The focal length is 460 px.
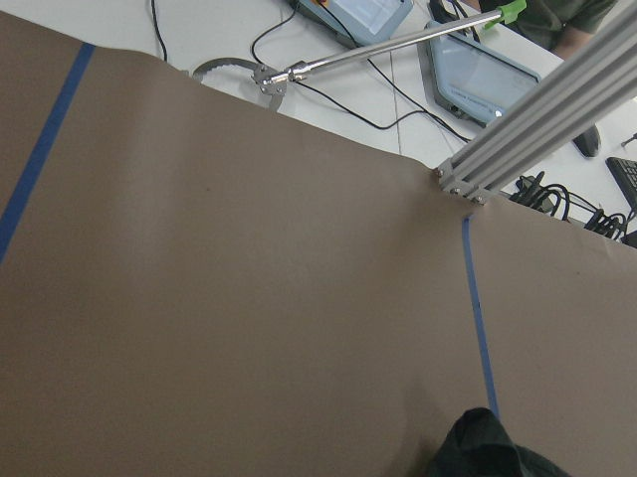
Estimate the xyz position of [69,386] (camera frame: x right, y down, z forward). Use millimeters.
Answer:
(-146, 85, 270)

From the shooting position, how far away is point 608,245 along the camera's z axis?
0.635m

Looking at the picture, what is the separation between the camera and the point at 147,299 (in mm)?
314

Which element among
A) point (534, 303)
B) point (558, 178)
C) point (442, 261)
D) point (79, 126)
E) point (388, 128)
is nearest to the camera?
point (79, 126)

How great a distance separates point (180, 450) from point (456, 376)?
9.35 inches

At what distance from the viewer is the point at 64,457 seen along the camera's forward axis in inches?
9.95

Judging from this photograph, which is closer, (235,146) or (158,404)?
(158,404)

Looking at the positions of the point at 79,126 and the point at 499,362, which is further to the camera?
the point at 499,362

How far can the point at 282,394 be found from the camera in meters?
0.324

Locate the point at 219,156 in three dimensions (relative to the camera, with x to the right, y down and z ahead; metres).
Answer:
(-0.086, -0.073, 0.398)

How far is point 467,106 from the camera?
78.6cm

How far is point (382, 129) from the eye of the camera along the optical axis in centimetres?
70.0

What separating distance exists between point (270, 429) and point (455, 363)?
0.183 metres

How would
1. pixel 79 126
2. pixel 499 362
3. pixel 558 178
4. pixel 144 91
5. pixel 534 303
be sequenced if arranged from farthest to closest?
pixel 558 178 → pixel 534 303 → pixel 499 362 → pixel 144 91 → pixel 79 126

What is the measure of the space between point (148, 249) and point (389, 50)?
0.563 m

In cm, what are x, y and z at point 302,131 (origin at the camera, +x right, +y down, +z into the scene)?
(-1.7, -10.9, 46.1)

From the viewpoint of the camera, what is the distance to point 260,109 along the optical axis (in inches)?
17.62

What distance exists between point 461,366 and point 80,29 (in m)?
0.548

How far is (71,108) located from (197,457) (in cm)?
27.1

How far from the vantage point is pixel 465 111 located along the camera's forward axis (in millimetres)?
789

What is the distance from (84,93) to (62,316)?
18.4 cm

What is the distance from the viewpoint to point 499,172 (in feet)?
1.594

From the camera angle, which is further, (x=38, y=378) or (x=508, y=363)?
(x=508, y=363)
